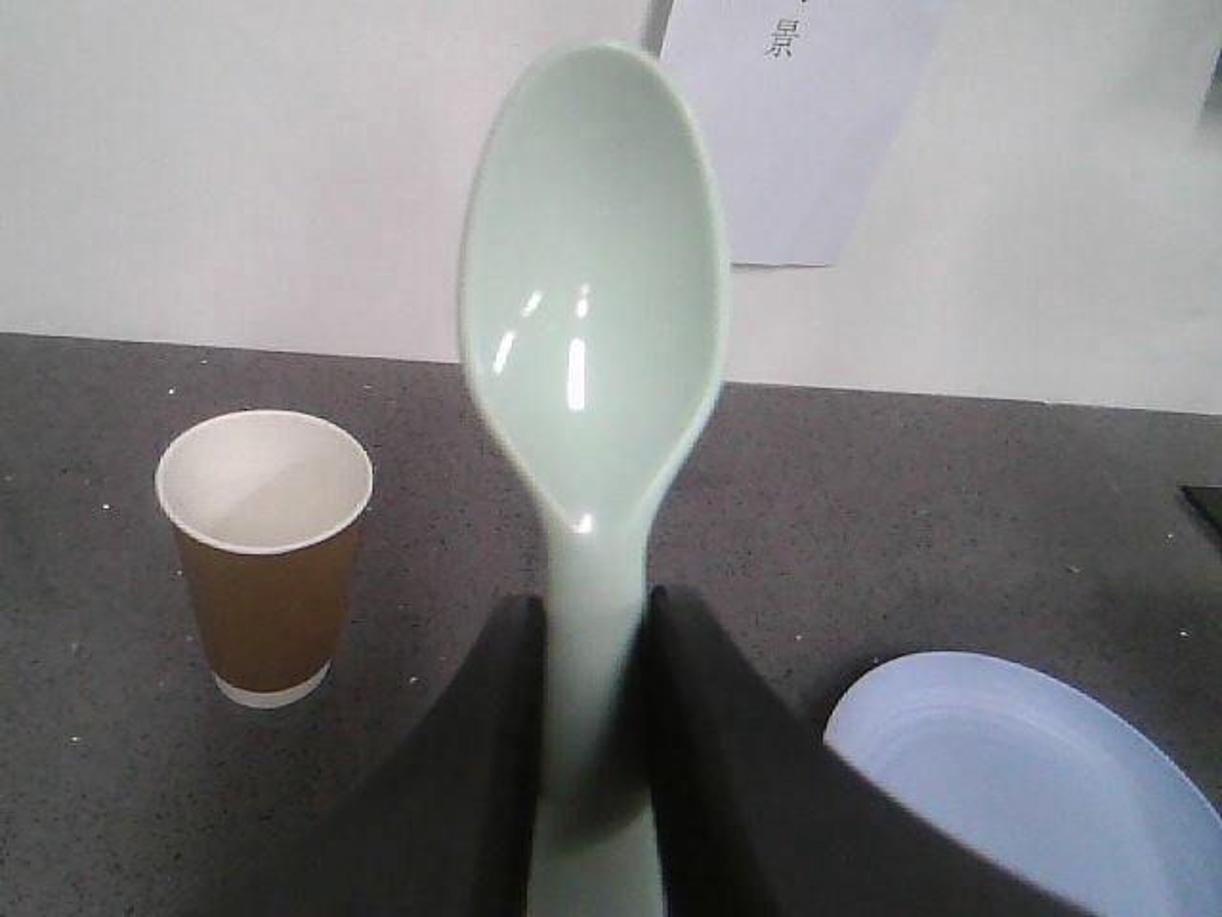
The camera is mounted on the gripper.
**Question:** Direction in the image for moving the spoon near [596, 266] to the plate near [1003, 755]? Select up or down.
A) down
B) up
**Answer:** A

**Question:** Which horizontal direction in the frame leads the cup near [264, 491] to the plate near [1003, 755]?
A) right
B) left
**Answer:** A

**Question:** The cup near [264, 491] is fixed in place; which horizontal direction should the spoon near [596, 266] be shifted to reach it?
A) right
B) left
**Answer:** B

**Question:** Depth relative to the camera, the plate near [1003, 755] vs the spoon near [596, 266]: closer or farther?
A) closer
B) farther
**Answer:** B

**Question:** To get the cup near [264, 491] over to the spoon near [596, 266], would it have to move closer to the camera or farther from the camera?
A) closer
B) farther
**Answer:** A

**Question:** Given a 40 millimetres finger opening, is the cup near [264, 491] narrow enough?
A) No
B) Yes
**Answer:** A

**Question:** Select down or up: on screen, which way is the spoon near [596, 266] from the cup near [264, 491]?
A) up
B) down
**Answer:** A

